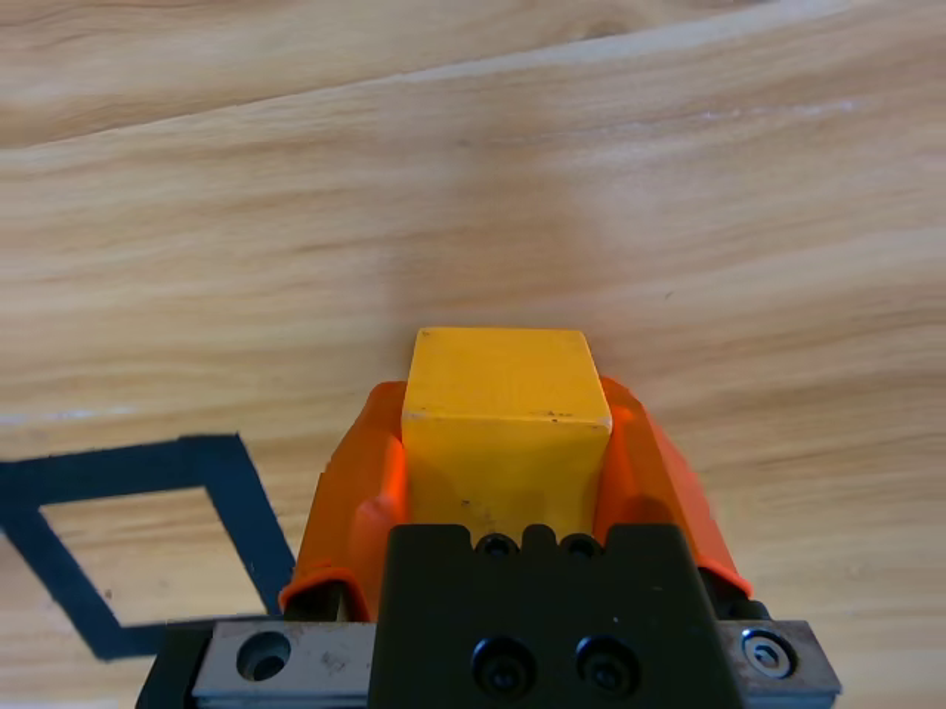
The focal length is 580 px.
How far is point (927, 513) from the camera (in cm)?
18.0
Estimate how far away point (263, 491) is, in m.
0.187
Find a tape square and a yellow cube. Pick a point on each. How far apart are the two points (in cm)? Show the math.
Tape square: at (133, 541), depth ≈ 20.2 cm
Yellow cube: at (504, 415), depth ≈ 11.4 cm
Offset across the image ≈ 13.6 cm
Depth offset = 20.2 - 11.4 = 8.8 cm
Total distance = √(offset across the image² + depth offset²) = √(13.6² + 8.8²) = 16.2 cm
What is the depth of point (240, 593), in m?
0.212
